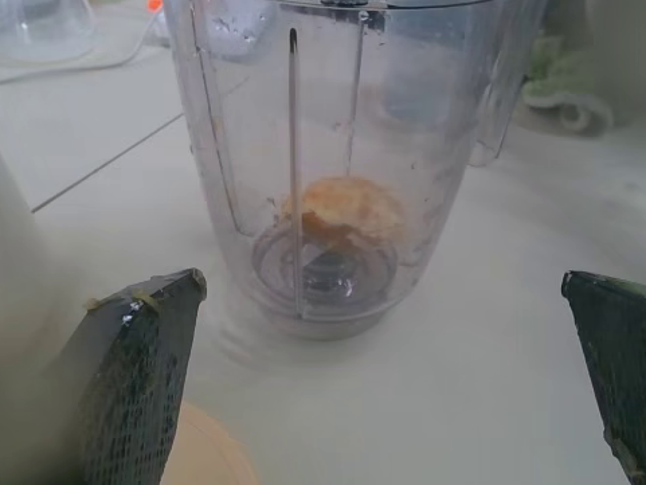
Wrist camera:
<question>how far away is the spot at pixel (421, 469) from the camera in this shot
Tell me briefly.</question>
<answer>Estimated at 201 millimeters.</answer>
<question>Give me the range from the camera to the spot at pixel (297, 124). Tell me briefly.</question>
<answer>About 167 millimeters.</answer>
<question>i need the depth for the spot at pixel (388, 364)
Tell me briefly.</question>
<answer>243 millimeters or so.</answer>
<question>the depth at the spot at pixel (134, 43)? Tell me briefly.</question>
<answer>Close to 546 millimeters.</answer>
<question>I want the one farther from the camera, the spot at pixel (212, 480) or the spot at pixel (421, 323). Answer in a sentence.</question>
<answer>The spot at pixel (421, 323) is the farther one.</answer>
<question>camera to the spot at pixel (206, 73) distance pls
Answer in a sentence.</question>
<answer>The spot at pixel (206, 73) sits about 176 millimeters away.</answer>
<question>Find the real distance, not the image one, between the spot at pixel (134, 43) and the spot at pixel (206, 73). Answer in a sentence.</question>
<answer>That's roughly 427 millimeters.</answer>
